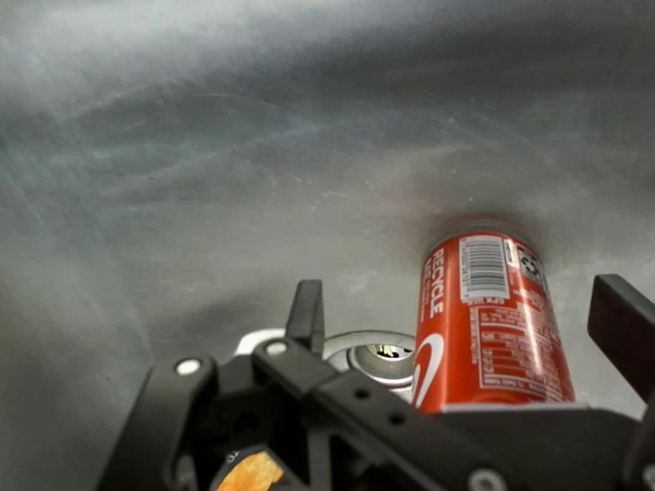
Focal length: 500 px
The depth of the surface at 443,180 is 21.0 cm.
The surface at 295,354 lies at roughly 11.2 cm from the camera.
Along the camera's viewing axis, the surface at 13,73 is 20.9 cm out.
